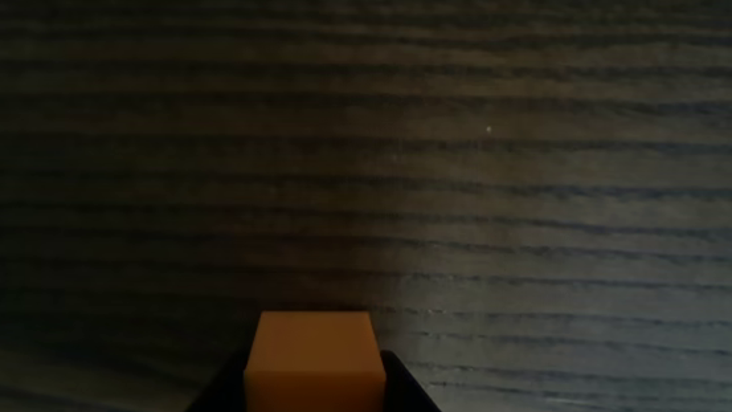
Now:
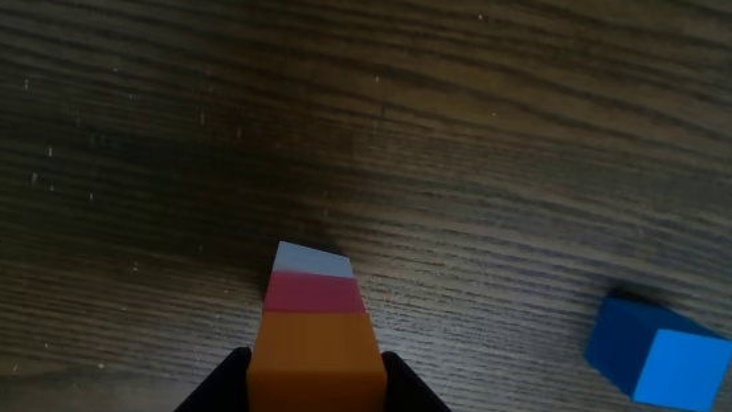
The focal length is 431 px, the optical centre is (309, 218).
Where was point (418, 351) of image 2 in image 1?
out of view
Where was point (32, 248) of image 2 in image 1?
out of view
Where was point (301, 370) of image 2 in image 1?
on the gripper
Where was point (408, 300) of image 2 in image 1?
out of view
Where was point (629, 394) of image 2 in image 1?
out of view
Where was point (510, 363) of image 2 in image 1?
out of view
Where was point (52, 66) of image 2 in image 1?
out of view
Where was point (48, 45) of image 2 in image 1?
out of view
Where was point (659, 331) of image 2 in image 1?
out of view
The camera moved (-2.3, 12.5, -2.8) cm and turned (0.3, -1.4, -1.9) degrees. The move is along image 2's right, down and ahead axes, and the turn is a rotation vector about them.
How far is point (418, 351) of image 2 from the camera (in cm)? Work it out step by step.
Same point in image 1: out of view, so can't triangulate
Depth ≈ 16.3 cm
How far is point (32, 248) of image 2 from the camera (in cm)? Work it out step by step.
Same point in image 1: out of view, so can't triangulate
Depth ≈ 15.4 cm
